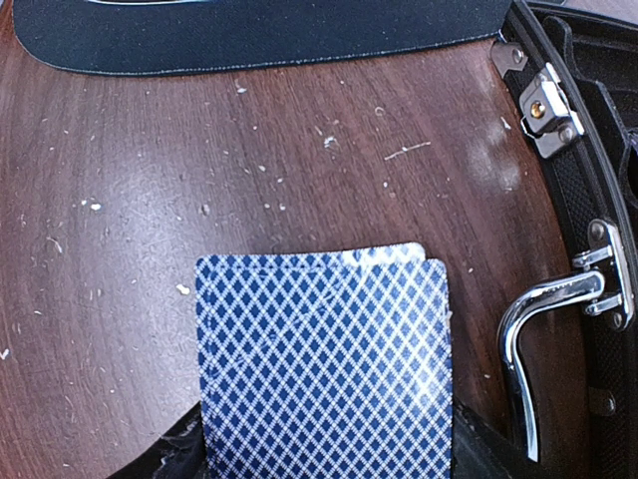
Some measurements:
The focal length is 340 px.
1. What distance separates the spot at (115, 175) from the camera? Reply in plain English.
As far as I can tell, the spot at (115, 175) is 11.2 centimetres from the camera.
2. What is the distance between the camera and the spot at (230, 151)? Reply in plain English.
The camera is separated from the spot at (230, 151) by 11.2 centimetres.
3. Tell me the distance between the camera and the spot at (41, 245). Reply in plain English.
Relative to the camera, the spot at (41, 245) sits at a depth of 10.6 centimetres.
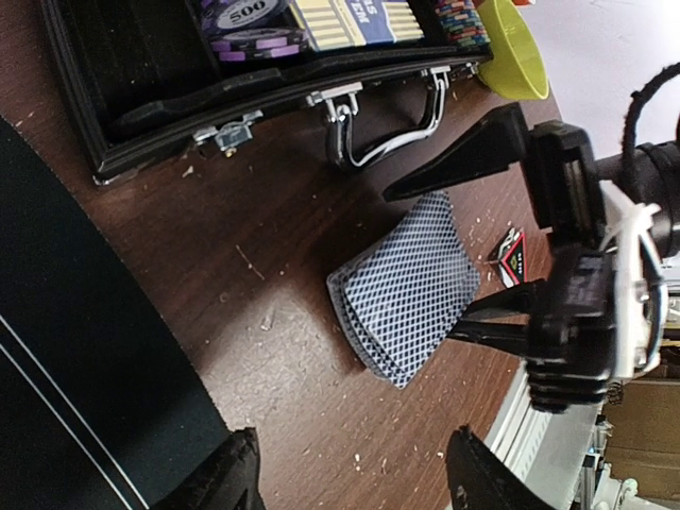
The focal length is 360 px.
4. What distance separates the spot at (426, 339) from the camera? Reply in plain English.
As far as I can tell, the spot at (426, 339) is 17.3 centimetres from the camera.
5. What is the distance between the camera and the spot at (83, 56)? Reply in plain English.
The camera is separated from the spot at (83, 56) by 8.6 centimetres.
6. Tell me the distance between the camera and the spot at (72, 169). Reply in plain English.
Relative to the camera, the spot at (72, 169) sits at a depth of 9.4 centimetres.
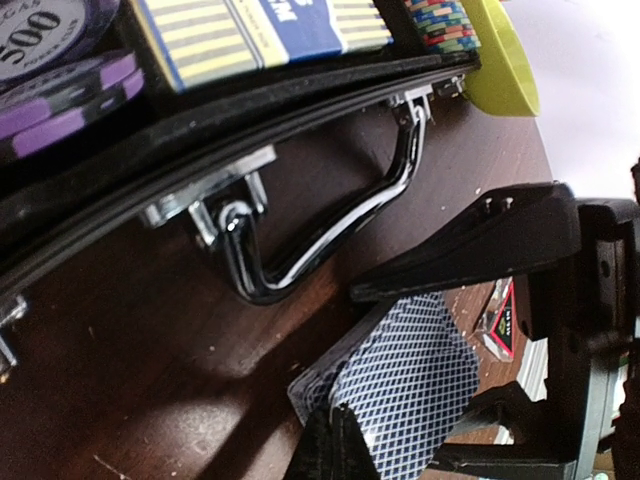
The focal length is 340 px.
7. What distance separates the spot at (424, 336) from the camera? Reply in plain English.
As far as I can tell, the spot at (424, 336) is 12.5 centimetres from the camera.
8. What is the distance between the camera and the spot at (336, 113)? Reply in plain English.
The camera is separated from the spot at (336, 113) by 8.3 centimetres.
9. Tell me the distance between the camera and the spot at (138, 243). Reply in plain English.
Relative to the camera, the spot at (138, 243) sits at a depth of 7.7 centimetres.
